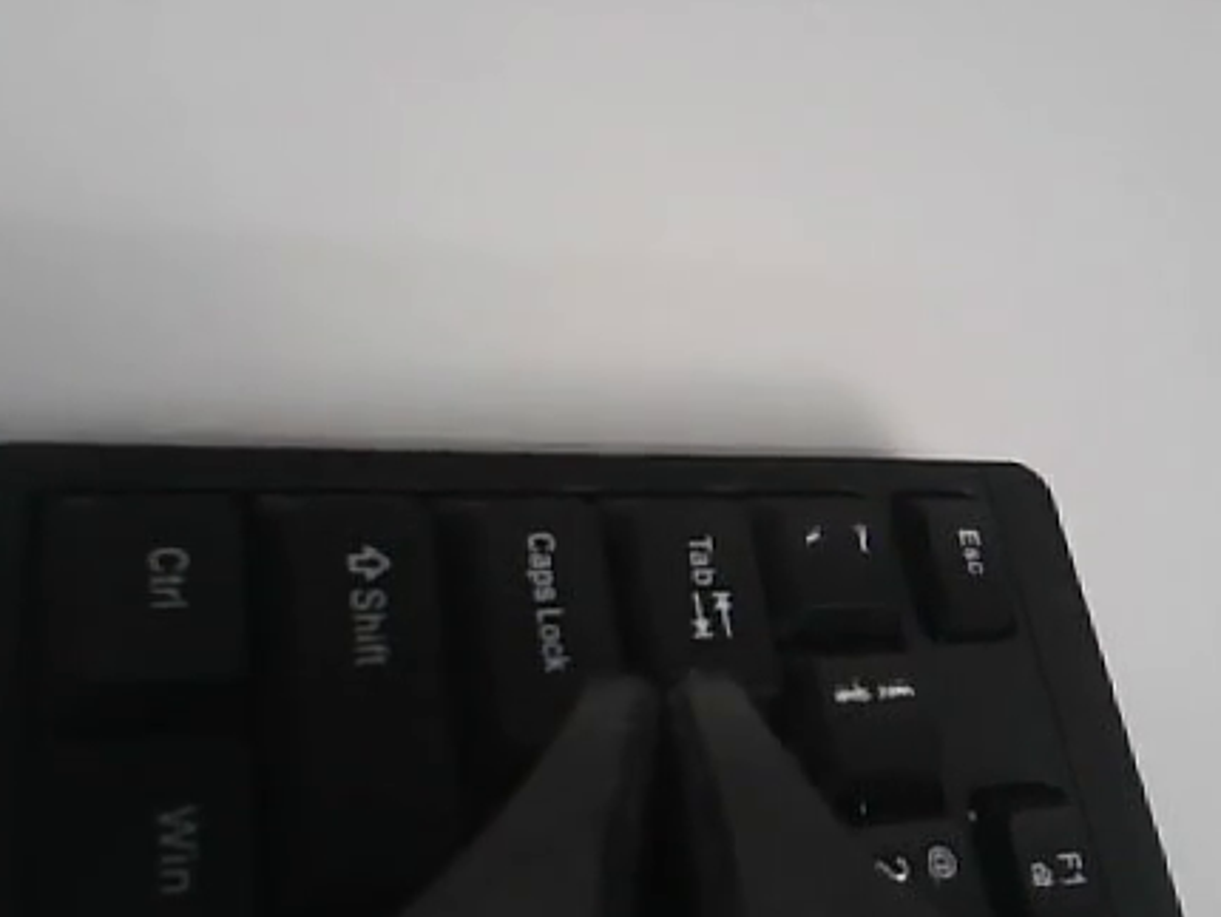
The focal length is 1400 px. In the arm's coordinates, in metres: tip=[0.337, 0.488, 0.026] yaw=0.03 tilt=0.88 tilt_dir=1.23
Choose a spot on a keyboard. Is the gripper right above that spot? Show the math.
Keyboard: pixel (163, 577)
Spot straight below the gripper: (510, 903)
Offset right in the picture ≈ -0.042 m
Offset up in the picture ≈ 0.024 m
Picture right, in the arm's axes = (cos(yaw), sin(yaw)) = (cos(0.03), sin(0.03)) = (1.000, 0.030)
Picture up, in the arm's axes = (-sin(yaw), cos(yaw)) = (-0.030, 1.000)
Move = offset right * picture right + offset up * picture up = -0.042 * (1.000, 0.030) + 0.024 * (-0.030, 1.000) = (-0.043, 0.023) m
New position = tip + move = (0.337, 0.488) + (-0.043, 0.023) = (0.294, 0.511) m
Length of the move = sqrt((-0.043)^2 + 0.023^2) = 0.049 m
Lined up (within 0.02 m)? 0.049 >= 0.02, so no
